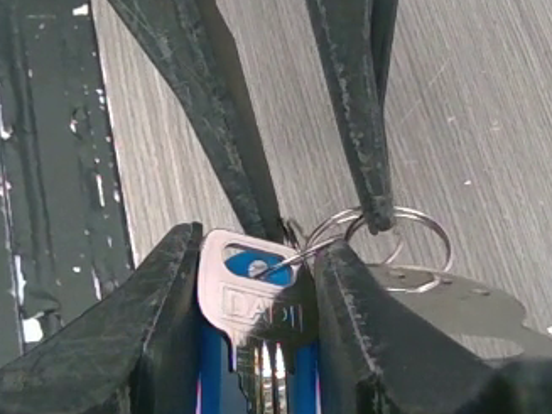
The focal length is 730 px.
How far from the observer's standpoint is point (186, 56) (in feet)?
0.452

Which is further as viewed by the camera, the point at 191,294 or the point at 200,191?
the point at 200,191

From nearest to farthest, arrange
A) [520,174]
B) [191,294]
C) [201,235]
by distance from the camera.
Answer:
1. [191,294]
2. [201,235]
3. [520,174]

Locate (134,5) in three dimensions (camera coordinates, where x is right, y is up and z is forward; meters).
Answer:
(-0.026, 0.037, 0.134)

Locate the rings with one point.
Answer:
[395,237]

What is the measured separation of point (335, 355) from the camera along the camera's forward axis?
0.336 ft

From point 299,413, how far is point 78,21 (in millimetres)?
337

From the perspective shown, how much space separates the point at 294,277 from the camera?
0.437 feet

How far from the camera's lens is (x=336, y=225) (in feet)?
1.191

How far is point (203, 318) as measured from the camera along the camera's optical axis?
0.418ft

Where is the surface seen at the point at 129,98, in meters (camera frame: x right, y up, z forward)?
(-0.080, 0.059, 0.394)

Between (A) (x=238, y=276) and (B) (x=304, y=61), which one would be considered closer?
(A) (x=238, y=276)

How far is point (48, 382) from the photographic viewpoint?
7.6 centimetres

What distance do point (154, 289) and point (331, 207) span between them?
0.264 metres

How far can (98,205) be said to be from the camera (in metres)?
0.381

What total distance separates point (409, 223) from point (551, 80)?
0.349 feet

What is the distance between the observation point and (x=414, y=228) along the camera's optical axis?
0.363 metres

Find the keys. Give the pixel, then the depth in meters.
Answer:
(260,311), 0.128 meters

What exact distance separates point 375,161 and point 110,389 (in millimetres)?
87
